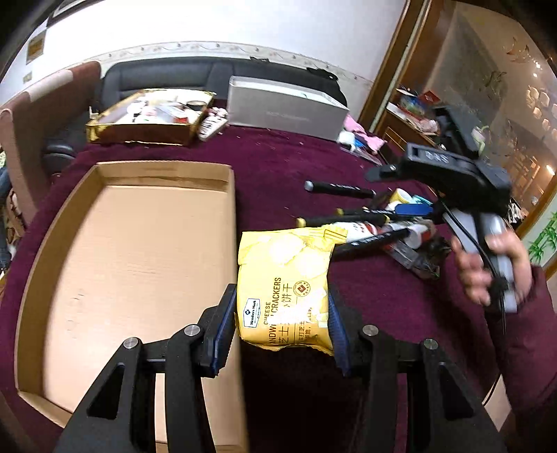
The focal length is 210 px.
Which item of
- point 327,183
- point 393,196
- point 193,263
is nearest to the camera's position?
point 193,263

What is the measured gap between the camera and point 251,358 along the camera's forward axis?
15.5 cm

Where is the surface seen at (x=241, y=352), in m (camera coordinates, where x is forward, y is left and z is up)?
(0.156, 0.032, -0.096)

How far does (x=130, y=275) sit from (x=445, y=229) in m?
0.593

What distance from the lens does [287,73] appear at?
3.894ft

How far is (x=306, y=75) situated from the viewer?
4.019ft

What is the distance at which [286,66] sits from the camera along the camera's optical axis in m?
1.196

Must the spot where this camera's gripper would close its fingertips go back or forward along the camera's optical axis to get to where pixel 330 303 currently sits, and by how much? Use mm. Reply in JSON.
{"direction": "back", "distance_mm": 31}

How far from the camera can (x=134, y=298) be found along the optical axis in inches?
6.09

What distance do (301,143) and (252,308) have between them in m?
0.430

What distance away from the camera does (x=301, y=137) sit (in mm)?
472

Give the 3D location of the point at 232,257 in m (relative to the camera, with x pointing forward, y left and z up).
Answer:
(0.185, 0.042, -0.019)

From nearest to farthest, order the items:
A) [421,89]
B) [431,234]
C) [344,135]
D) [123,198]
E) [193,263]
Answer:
1. [193,263]
2. [123,198]
3. [431,234]
4. [344,135]
5. [421,89]

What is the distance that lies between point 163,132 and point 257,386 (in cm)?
38.7

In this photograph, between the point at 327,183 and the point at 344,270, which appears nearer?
the point at 344,270

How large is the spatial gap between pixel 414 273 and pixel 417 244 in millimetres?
43

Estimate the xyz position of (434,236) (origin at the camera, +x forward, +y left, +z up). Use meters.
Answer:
(0.272, -0.244, 0.000)

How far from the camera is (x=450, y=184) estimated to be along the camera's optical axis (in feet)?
0.492

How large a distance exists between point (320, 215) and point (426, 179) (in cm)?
15.9

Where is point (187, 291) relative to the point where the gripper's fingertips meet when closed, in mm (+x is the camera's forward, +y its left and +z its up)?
(46, 83, -16)

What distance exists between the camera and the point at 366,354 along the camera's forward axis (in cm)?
6.6

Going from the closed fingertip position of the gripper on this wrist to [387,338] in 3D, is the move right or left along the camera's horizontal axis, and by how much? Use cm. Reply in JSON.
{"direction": "right", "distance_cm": 4.1}

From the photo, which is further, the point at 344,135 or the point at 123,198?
the point at 344,135

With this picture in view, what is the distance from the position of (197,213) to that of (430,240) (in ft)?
1.088

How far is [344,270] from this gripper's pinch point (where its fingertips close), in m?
0.138

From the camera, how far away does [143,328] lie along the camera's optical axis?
14.2 centimetres

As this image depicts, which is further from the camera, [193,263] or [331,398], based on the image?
[193,263]
